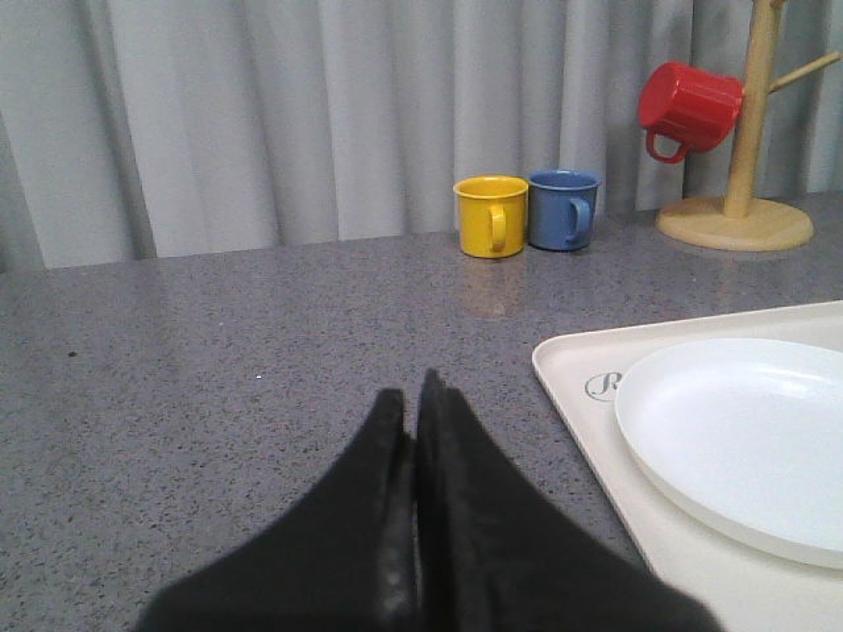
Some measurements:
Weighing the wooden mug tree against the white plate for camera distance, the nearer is the white plate.
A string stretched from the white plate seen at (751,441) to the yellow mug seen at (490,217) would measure 33 centimetres.
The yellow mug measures 7 centimetres across.
